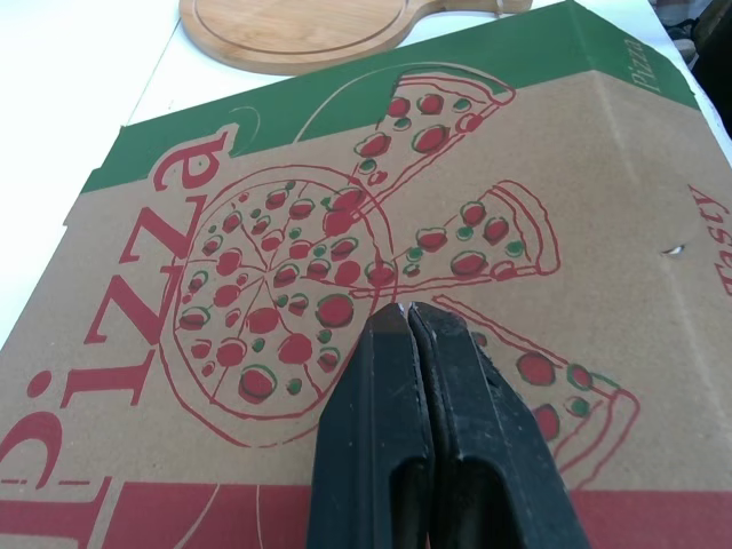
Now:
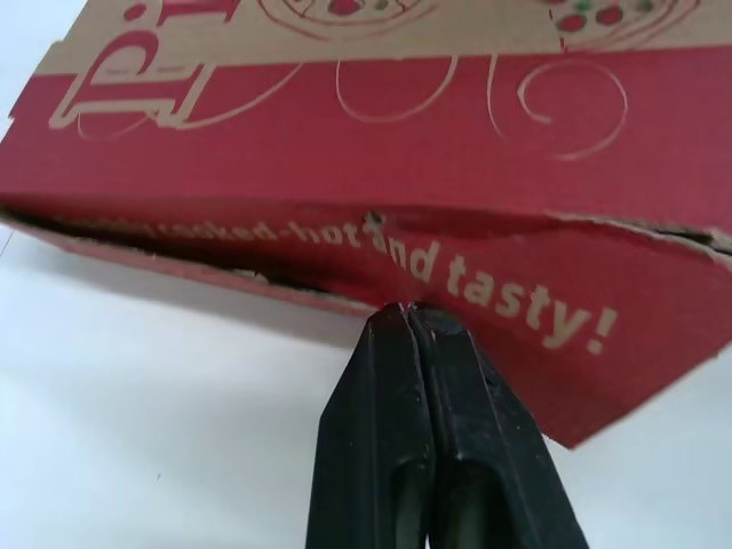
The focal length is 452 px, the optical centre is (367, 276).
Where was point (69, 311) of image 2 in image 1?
out of view
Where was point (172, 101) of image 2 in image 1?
[74, 542]
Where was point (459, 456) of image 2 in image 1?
on the gripper
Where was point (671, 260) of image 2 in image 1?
out of view
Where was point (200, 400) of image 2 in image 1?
out of view
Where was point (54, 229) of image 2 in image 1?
out of view
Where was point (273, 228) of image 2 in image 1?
out of view
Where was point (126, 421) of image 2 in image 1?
out of view
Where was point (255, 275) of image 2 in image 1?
out of view
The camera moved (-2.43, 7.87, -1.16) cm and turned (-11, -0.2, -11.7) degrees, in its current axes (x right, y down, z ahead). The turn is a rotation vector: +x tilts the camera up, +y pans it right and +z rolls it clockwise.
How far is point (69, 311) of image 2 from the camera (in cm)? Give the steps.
Same point in image 1: out of view, so can't triangulate
Depth by eye ~ 17.1 cm
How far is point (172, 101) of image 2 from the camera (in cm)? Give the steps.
Same point in image 1: (74, 542)
Lens distortion: small
With the camera's turn undone = (74, 542) rotated by (11, 0.2, 11.7) degrees = (62, 378)
Parallax in y = 378 - 101 = 277 px
Pixels from centre = 378 - 276 = 102 px
Depth = (focal length * move down - pixels from centre * move ahead) / parallax = (452 * 7.87 - 102 * (-1.16)) / 277 = (3557.24 - (-118.32)) / 277 = 3675.56 / 277 = 13.3 cm
